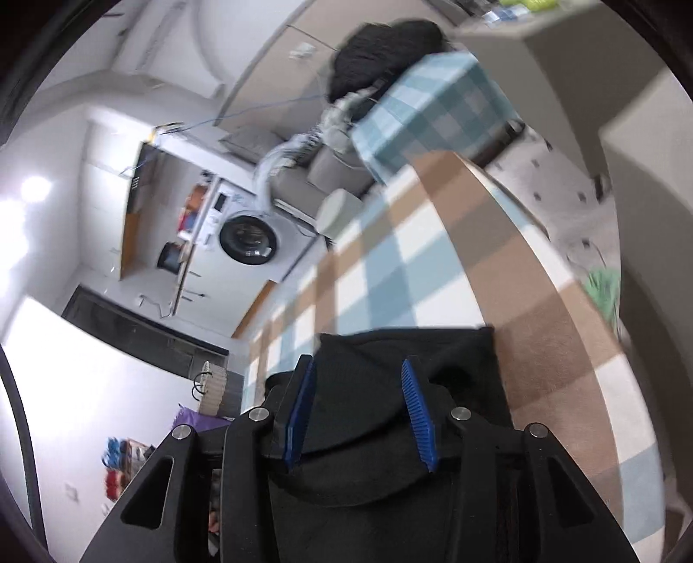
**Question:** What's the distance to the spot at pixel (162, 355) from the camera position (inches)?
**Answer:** 107.8

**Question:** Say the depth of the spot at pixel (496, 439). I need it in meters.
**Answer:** 0.064

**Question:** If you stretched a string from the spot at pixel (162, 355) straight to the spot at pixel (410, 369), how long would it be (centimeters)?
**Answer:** 374.6

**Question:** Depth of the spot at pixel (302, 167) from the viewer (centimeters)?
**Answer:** 173.7

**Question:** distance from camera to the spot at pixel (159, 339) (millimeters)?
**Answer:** 2786

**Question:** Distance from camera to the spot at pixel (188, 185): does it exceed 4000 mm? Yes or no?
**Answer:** No

